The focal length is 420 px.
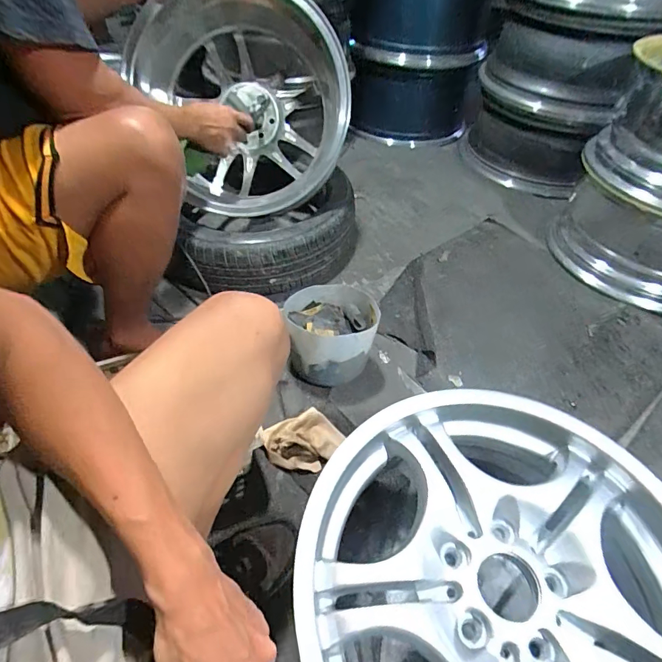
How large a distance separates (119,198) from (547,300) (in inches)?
36.60

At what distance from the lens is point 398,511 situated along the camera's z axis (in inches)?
26.39

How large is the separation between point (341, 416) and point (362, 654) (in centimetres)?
36.4

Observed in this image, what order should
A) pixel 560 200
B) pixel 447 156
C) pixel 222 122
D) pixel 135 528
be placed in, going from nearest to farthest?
pixel 135 528 < pixel 222 122 < pixel 560 200 < pixel 447 156

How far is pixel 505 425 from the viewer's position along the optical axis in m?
0.584

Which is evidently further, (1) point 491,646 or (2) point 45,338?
(1) point 491,646

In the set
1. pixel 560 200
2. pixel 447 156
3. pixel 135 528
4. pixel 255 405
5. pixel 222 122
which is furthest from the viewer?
pixel 447 156

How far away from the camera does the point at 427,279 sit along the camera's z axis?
1.050 meters

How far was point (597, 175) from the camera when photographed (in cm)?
105.2

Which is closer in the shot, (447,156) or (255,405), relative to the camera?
(255,405)

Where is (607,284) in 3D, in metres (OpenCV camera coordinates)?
(0.717, -0.120, 1.092)

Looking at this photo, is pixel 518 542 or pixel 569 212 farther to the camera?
pixel 569 212

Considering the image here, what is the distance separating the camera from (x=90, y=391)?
0.311 metres

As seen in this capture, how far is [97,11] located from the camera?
3.239ft

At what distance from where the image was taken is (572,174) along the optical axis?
4.422ft

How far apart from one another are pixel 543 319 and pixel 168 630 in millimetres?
939

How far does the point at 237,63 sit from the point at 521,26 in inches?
33.52

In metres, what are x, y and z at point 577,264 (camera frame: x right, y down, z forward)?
(0.675, -0.182, 1.152)

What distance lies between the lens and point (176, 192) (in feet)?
1.892

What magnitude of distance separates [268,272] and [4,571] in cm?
71.7

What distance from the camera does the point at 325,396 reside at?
817mm

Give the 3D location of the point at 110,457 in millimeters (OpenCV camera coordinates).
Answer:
(-160, 92, 305)

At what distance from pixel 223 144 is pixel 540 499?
0.865 metres
